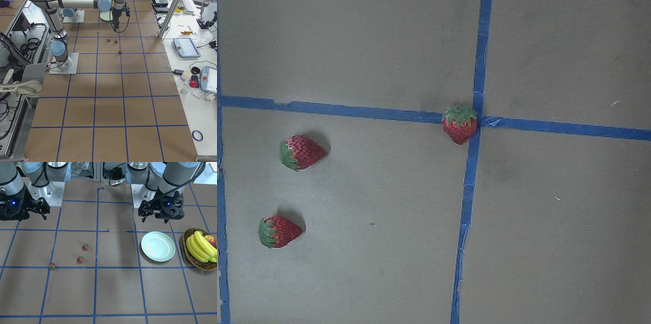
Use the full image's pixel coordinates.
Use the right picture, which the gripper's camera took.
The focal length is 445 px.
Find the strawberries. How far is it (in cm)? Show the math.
Pixel: (303, 152)
Endpoints: (282, 161), (316, 142)
Apparent size = sqrt((316 - 282)^2 + (161 - 142)^2) = 39 px
Real size ≈ 3.5 cm
Distance = focal length * real size / apparent size = 445 * 3.5 / 39 = 39.9 cm
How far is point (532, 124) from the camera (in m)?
0.42
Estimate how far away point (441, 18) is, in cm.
39.3
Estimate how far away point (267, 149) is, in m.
0.42
